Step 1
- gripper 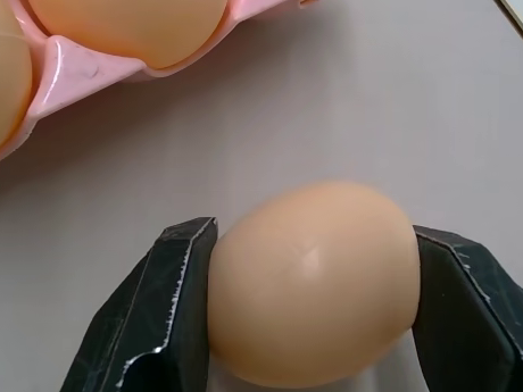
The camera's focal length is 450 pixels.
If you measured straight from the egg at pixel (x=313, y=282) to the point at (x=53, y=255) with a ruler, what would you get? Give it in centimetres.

about 5.7 cm

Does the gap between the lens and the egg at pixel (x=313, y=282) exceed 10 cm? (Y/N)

N

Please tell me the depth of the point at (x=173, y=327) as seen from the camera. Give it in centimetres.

about 6.3 cm

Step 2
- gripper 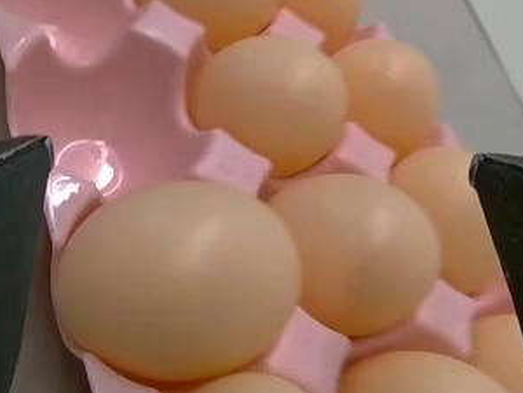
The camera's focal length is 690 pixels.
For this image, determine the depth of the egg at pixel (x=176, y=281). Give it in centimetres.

about 12.9 cm

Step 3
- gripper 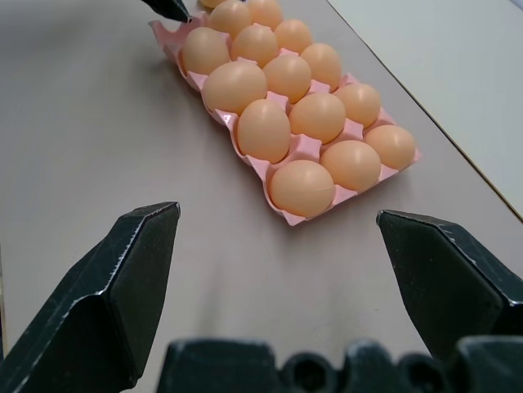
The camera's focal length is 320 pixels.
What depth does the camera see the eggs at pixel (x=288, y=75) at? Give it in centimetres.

about 25.1 cm

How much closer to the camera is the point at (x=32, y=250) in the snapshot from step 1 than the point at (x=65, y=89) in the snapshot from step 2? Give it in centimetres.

7.8 cm

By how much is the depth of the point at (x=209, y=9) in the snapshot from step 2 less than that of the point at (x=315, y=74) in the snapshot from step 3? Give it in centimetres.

8.0 cm

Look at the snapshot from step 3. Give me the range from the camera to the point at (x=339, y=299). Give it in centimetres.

about 20.3 cm

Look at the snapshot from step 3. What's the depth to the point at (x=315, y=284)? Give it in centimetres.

about 20.7 cm

